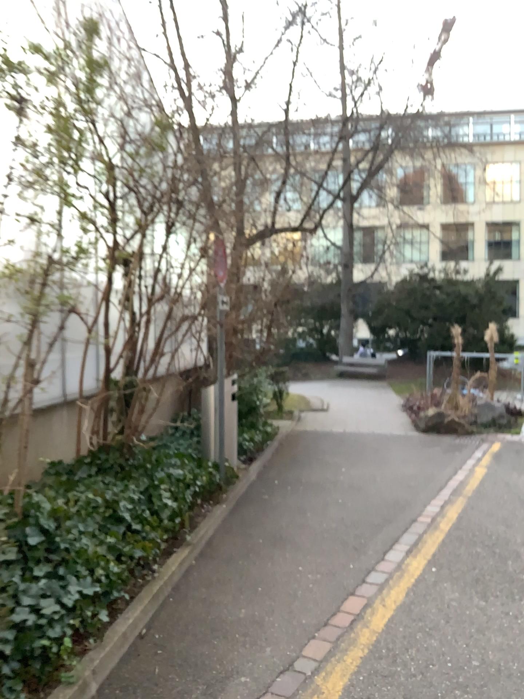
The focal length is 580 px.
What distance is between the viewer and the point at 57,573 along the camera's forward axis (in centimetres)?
271

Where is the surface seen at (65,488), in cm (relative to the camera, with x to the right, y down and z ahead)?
(-127, 96, 381)

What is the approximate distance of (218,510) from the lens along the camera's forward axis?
15.2 ft

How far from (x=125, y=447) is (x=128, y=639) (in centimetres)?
201

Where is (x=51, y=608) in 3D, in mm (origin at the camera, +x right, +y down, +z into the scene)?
(-891, 1138, 2494)

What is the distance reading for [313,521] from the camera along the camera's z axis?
456 cm

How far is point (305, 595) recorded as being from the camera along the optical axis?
3.34 metres

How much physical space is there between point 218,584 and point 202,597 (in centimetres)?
19

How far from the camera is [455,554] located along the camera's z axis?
3943 millimetres

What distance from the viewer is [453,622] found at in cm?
305

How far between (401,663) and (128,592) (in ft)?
4.70

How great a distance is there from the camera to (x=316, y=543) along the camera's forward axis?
412 cm

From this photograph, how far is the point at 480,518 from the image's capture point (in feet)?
15.1

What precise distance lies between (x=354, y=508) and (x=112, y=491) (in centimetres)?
206

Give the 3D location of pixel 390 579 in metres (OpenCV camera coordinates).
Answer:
(0.79, 1.45, 3.58)

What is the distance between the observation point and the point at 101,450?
4504 mm
